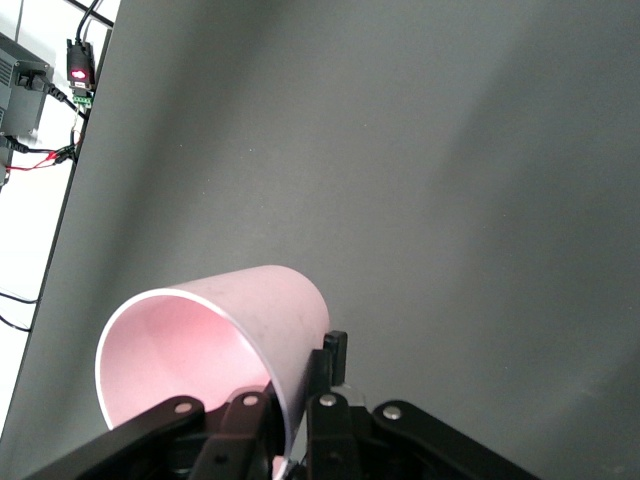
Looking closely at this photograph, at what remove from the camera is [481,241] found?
0.53 m

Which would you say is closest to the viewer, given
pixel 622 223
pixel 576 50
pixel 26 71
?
pixel 576 50

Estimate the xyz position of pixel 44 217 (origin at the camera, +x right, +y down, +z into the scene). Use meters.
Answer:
(-0.467, -0.040, 0.643)

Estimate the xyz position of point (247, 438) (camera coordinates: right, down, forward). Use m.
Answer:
(-0.018, 0.048, 0.094)

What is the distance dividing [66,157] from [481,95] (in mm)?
610

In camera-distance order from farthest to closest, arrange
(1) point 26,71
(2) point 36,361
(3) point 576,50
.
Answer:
(2) point 36,361, (1) point 26,71, (3) point 576,50

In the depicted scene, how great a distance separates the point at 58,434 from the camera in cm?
80.9

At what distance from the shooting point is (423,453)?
9.5cm

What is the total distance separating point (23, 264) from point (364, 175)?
625 mm

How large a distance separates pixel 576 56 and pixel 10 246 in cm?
90.2

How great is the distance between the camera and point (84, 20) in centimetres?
52.9

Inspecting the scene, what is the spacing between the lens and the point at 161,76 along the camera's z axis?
53.2 cm

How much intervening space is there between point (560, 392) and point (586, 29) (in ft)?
1.60

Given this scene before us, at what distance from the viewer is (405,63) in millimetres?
475

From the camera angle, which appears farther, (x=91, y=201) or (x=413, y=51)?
(x=91, y=201)

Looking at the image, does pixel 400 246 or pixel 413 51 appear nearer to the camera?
pixel 413 51

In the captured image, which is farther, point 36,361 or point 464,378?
point 36,361

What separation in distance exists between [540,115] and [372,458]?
485 mm

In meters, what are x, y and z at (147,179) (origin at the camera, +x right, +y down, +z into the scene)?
(-0.266, -0.094, 0.586)

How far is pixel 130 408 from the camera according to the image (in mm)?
155

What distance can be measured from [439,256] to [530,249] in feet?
0.39

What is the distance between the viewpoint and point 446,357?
1.928ft

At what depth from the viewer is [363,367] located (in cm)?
62.0
